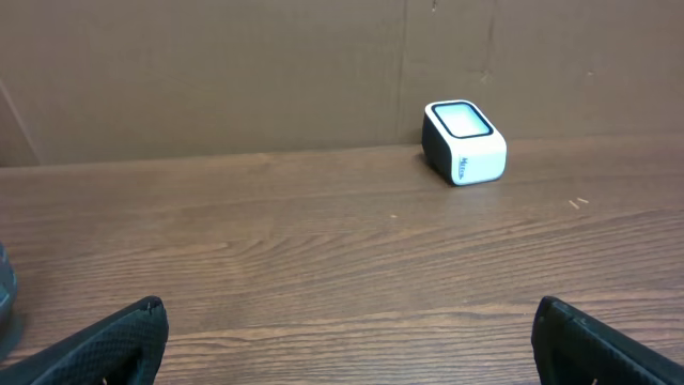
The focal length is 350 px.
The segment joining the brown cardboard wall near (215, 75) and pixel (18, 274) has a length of 37.1 cm.
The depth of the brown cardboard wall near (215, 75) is 56.8 cm.
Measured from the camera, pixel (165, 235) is 40.9 cm away.
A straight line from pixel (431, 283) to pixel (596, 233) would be 22.2 cm long.
